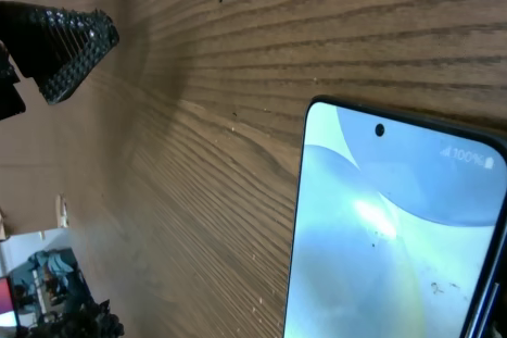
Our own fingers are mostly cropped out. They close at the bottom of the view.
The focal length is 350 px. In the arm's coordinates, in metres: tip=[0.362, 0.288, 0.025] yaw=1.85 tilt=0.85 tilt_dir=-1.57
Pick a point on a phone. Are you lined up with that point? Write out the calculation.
Phone: pixel (390, 272)
Spot straight below the gripper: (348, 292)
Offset right in the picture ≈ 0.015 m
Offset up in the picture ≈ 0.012 m
Picture right, in the arm's axes = (cos(yaw), sin(yaw)) = (cos(1.85), sin(1.85)) = (-0.276, 0.961)
Picture up, in the arm's axes = (-sin(yaw), cos(yaw)) = (-0.961, -0.276)
Move = offset right × picture right + offset up × picture up = 0.015 × (-0.276, 0.961) + 0.012 × (-0.961, -0.276) = (-0.016, 0.011) m
New position = tip + move = (0.362, 0.288) + (-0.016, 0.011) = (0.346, 0.299) m
Distance to move = √((-0.016)² + 0.011²) = 0.019 m
Lined up (within 0.02 m)? 0.019 < 0.02, so yes
